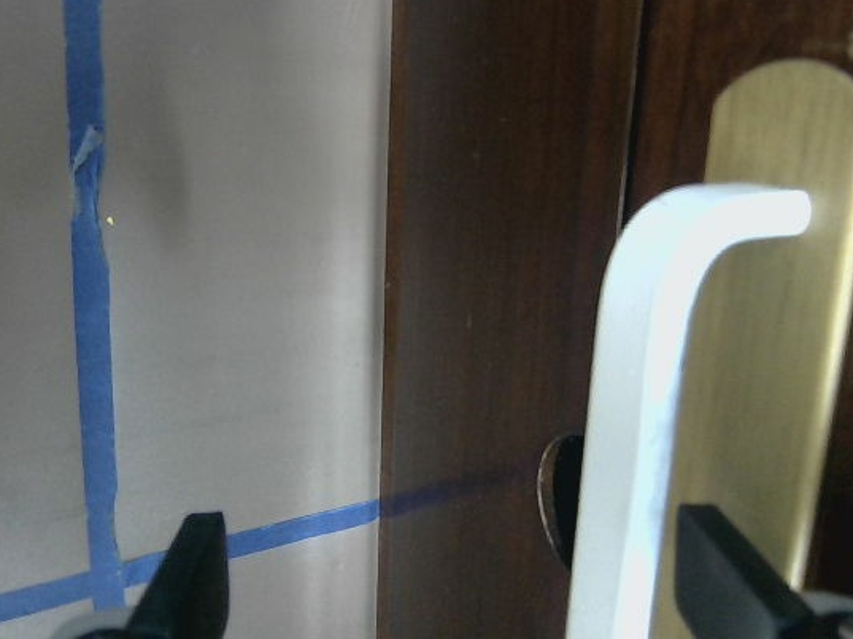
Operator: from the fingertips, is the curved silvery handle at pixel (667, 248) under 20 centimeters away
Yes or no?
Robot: Yes.
